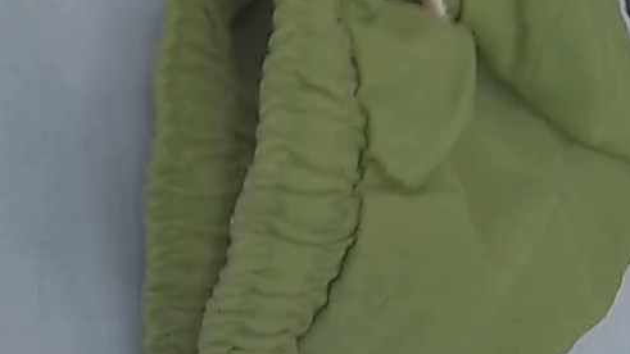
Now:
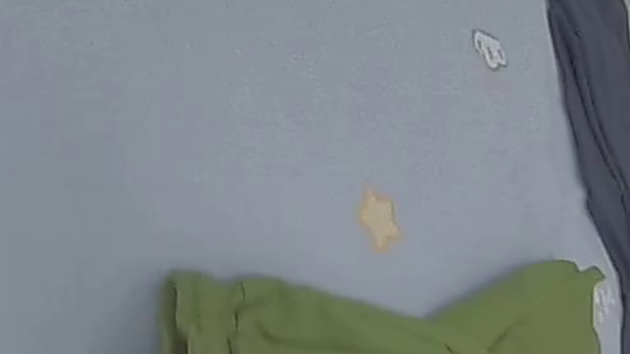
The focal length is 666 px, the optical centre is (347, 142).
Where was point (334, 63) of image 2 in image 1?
out of view
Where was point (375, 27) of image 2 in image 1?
out of view
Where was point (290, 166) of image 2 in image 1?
out of view
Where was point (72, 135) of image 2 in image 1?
out of view
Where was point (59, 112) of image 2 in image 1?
out of view
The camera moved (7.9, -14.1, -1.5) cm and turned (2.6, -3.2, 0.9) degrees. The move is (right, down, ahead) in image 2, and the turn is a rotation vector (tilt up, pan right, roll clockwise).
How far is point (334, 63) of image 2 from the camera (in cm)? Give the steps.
In image 1: out of view, so can't triangulate
Depth ≈ 40.1 cm
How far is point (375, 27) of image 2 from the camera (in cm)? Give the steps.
In image 1: out of view, so can't triangulate
Depth ≈ 44.6 cm
